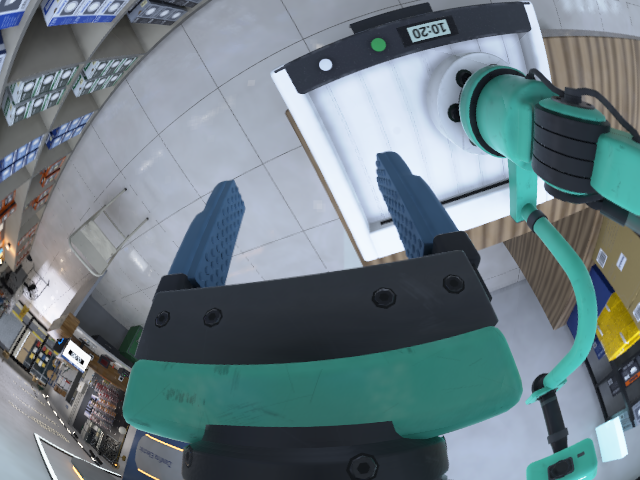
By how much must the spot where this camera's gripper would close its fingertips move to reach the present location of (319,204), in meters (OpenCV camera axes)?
(0.003, -0.223, 1.687)

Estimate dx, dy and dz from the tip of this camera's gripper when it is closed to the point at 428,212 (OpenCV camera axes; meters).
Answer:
(0.039, 0.019, -0.045)

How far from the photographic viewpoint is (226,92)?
1.342 m

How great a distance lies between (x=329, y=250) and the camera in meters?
2.056

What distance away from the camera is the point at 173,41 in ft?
3.616

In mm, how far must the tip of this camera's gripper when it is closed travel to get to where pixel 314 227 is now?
1813

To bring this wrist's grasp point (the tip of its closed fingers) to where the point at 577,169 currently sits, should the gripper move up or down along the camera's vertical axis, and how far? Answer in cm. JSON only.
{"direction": "up", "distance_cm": 2.3}

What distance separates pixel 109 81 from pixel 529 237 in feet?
10.070

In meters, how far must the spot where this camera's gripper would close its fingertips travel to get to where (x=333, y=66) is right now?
0.236

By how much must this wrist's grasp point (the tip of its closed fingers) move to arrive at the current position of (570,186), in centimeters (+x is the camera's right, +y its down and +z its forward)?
(19.4, -1.2, 0.6)

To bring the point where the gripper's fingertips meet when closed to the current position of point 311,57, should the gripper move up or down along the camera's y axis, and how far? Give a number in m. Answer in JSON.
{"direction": "up", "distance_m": 0.195}

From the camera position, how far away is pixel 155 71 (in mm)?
1219

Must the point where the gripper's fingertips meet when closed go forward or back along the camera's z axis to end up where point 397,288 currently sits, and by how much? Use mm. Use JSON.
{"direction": "back", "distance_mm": 70}

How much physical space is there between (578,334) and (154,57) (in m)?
2.168

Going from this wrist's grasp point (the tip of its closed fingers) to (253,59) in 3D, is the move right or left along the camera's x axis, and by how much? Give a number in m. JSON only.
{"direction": "left", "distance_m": 0.385}

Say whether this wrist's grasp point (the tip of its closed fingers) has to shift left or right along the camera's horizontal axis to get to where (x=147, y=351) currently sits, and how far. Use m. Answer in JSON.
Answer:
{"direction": "left", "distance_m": 0.032}

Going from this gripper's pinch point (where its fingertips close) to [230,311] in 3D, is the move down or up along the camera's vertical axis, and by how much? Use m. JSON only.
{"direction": "down", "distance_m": 0.043}

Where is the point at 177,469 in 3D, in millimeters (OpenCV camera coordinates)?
(-1711, 2756, 1849)

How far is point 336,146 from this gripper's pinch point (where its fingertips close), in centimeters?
26.7

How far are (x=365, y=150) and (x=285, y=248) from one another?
1764 millimetres
